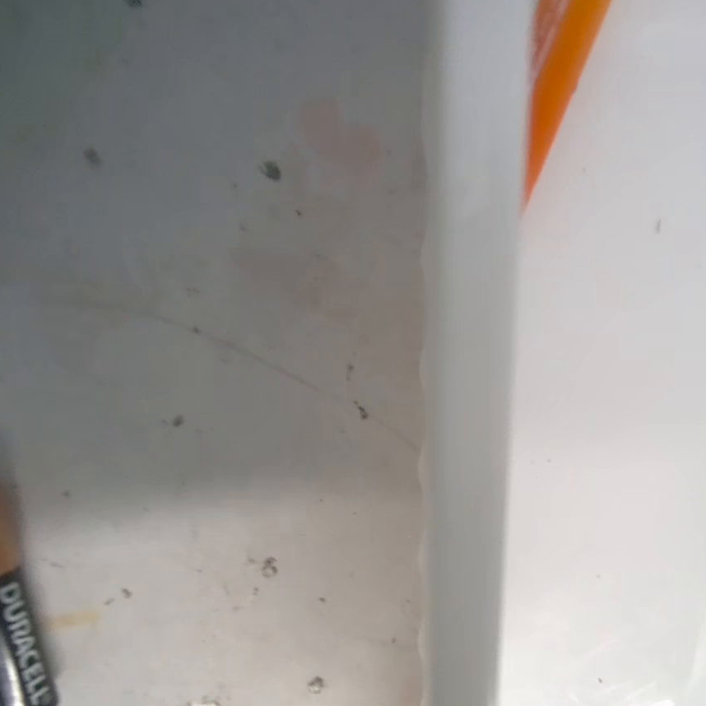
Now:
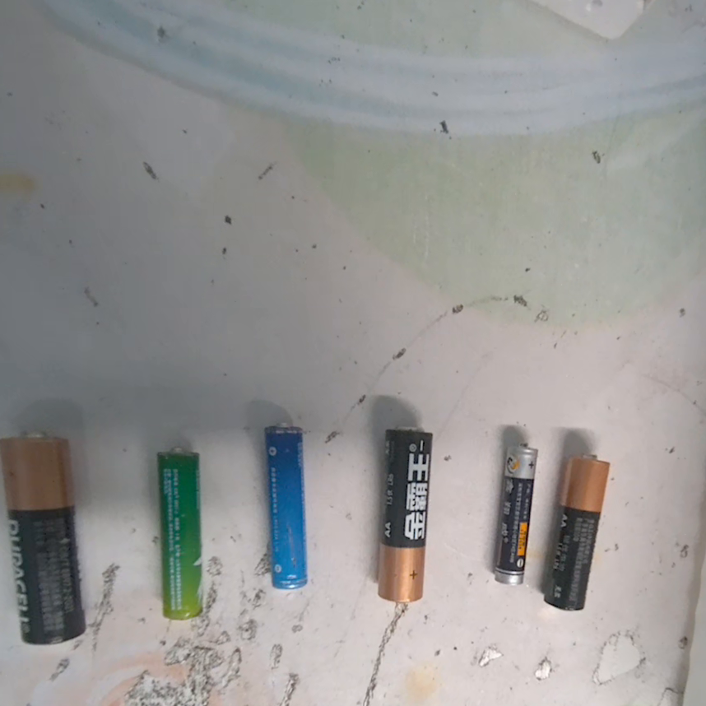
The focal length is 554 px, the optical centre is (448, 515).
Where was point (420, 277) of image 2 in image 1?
out of view
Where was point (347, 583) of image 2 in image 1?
out of view
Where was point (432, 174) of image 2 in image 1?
out of view
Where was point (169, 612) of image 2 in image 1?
out of view
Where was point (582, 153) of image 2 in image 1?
out of view
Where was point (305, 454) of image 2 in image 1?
out of view
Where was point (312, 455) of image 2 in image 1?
out of view
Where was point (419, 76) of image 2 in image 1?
out of view
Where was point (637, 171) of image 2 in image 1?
out of view
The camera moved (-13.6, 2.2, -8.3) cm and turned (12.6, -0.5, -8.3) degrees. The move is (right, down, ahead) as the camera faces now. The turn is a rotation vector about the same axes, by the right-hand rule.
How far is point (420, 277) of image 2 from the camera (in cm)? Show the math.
In image 1: out of view, so can't triangulate
Depth by eye ≈ 16.5 cm
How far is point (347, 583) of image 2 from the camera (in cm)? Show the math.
In image 1: out of view, so can't triangulate
Depth by eye ≈ 17.5 cm
